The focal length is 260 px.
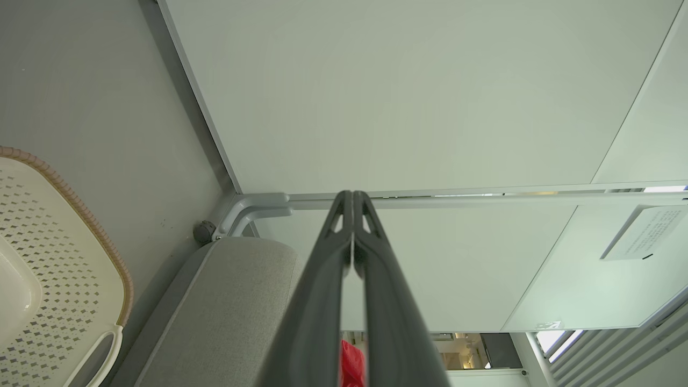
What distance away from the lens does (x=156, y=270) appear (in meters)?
0.627

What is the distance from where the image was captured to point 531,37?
1.874 ft

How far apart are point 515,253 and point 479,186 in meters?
0.401

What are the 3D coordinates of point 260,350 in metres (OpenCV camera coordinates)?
(-0.156, 0.312, 0.480)

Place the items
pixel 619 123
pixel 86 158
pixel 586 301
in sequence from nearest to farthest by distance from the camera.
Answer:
pixel 86 158 → pixel 619 123 → pixel 586 301

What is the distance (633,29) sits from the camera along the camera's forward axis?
541 millimetres

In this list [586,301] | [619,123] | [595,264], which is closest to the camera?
[619,123]

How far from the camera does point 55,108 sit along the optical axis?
0.417m

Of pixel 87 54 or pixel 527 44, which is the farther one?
pixel 527 44

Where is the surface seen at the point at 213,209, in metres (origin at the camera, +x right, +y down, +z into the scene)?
(-0.435, 0.088, 0.872)

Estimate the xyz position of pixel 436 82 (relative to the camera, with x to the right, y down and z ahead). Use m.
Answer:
(0.228, -0.248, 0.646)

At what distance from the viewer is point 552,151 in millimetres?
737

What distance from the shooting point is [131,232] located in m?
0.565

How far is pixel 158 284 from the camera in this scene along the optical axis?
0.629 m

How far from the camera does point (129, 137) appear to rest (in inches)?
22.17

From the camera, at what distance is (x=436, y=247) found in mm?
1007

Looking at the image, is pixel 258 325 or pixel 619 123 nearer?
pixel 258 325

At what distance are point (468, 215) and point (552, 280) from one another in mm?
594

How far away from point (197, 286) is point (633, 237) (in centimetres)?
143.9

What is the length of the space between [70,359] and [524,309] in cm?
160.1

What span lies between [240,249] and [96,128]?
0.392 meters

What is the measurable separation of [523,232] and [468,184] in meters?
0.331

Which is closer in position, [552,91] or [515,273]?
[552,91]
